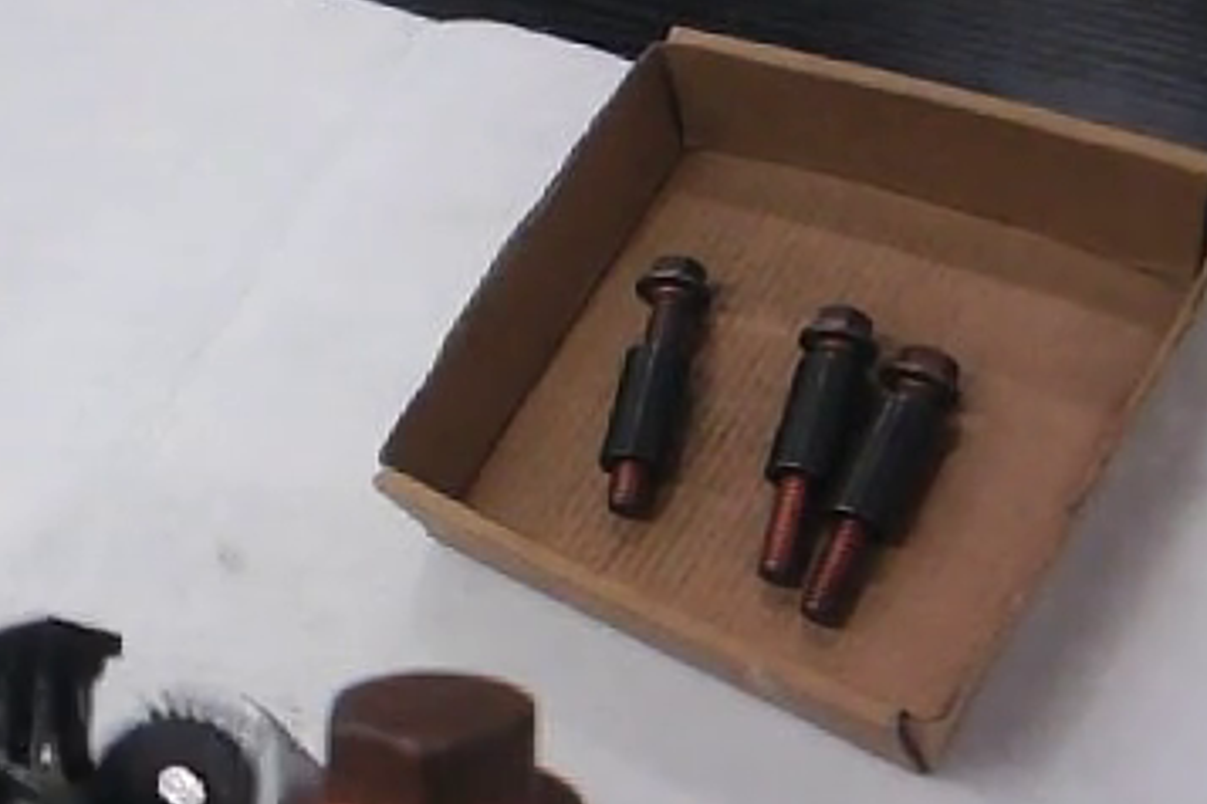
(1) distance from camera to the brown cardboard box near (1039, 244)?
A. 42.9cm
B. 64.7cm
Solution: A
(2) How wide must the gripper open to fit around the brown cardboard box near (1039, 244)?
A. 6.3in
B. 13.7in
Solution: A
